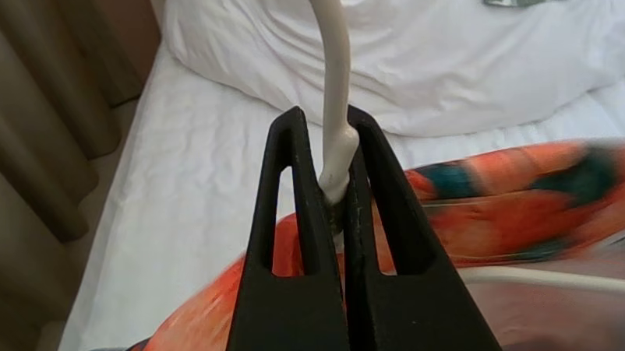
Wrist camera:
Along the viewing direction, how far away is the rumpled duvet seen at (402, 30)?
It's roughly 91 centimetres from the lens.
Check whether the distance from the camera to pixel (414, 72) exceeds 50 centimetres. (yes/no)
Yes
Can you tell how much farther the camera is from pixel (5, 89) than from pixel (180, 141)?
30 centimetres more distance.
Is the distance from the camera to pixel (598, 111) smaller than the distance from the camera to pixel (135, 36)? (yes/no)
Yes
